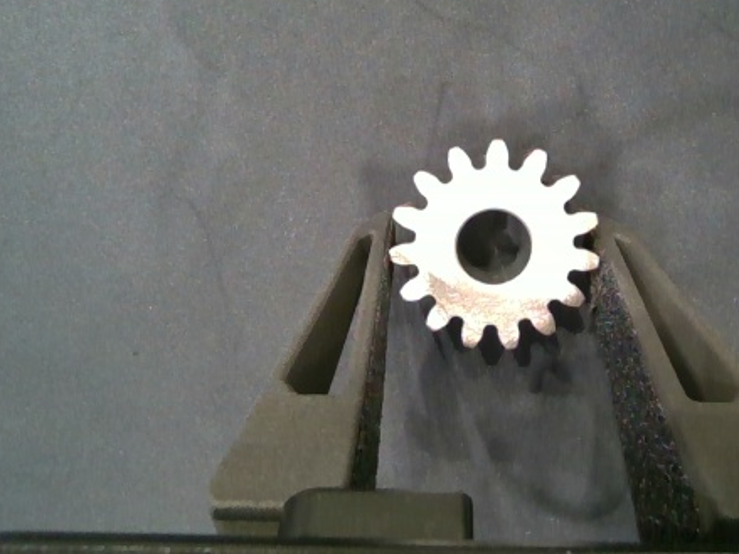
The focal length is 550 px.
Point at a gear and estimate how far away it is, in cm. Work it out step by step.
Position in the image: (500, 298)
Endpoints: (494, 142), (494, 324)
Size in the image = 324 − 142 = 182 px
Real size ≈ 3.8 cm
Distance = focal length × real size ÷ size in the image = 550 × 3.8 ÷ 182 = 11.5 cm
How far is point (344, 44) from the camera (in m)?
0.130
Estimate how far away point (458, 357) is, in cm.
13.8
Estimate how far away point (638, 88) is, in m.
0.127
